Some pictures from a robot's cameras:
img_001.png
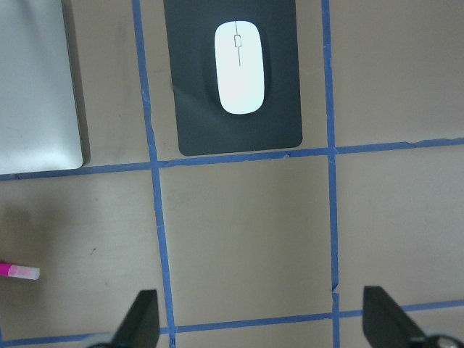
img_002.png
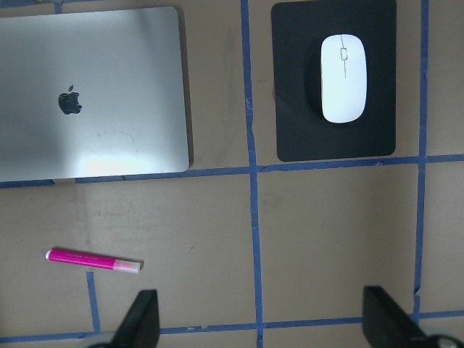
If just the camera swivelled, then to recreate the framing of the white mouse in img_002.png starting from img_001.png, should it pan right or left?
Left
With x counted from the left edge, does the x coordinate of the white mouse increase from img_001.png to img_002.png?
Yes
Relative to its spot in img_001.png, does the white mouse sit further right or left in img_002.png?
Right
